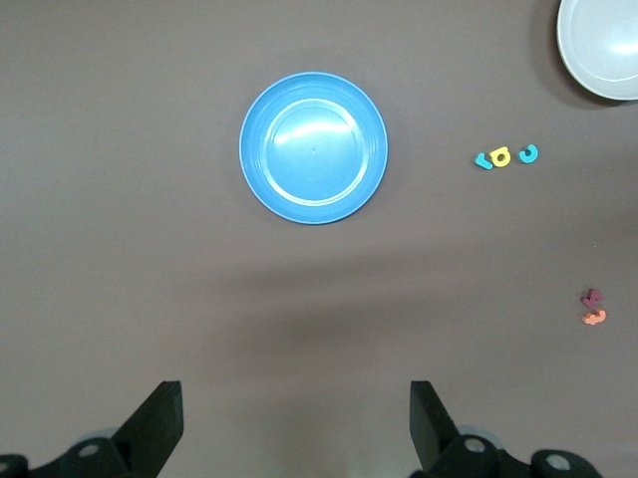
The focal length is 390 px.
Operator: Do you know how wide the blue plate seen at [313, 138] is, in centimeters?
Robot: 19.8cm
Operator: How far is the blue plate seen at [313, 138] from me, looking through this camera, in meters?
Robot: 0.530m
